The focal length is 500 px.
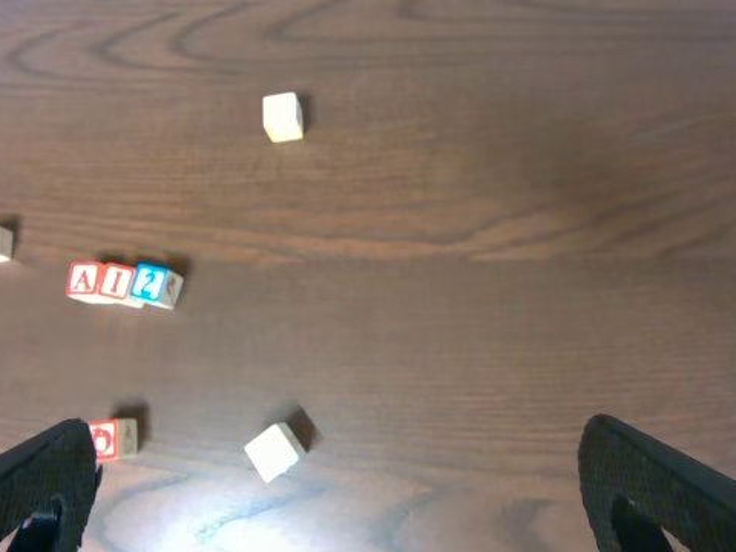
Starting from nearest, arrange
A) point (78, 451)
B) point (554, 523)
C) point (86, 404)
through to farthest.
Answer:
point (78, 451), point (554, 523), point (86, 404)

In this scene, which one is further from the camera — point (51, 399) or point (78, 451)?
point (51, 399)

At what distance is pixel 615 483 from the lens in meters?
0.09

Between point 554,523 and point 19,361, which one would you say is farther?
point 19,361

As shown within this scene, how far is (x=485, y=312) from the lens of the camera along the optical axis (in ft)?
1.33

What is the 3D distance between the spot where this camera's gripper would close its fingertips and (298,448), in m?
0.30

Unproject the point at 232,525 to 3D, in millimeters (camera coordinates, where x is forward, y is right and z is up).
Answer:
(381, -106, -195)

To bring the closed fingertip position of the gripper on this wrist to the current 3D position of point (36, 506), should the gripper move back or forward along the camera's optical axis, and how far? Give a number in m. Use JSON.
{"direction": "back", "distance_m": 0.021}

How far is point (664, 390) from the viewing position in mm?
376

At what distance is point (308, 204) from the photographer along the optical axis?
44.5 cm

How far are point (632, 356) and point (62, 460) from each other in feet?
1.29

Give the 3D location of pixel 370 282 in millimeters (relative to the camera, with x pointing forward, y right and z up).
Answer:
(420, 1, -6)

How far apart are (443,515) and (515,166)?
0.937 feet

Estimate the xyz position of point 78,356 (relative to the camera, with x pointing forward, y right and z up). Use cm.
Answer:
(43.0, -26.2, -7.3)

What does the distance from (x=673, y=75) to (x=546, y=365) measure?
27.4 centimetres

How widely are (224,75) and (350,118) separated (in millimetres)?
143

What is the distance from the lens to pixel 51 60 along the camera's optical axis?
0.52m

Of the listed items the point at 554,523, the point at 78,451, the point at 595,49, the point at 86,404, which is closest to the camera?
the point at 78,451

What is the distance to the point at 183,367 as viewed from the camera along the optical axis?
0.42m

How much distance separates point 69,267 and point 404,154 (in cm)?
33.3

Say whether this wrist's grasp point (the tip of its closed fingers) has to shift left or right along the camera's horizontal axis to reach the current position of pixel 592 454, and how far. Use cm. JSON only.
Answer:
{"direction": "right", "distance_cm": 4.9}

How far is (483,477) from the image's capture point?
373 millimetres

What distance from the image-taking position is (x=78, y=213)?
1.537 ft

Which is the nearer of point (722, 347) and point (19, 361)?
point (722, 347)

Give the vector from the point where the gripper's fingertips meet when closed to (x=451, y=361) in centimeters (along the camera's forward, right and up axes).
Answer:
(30.2, 7.2, -3.2)

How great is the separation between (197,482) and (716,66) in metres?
0.55

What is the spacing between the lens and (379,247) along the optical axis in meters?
0.43
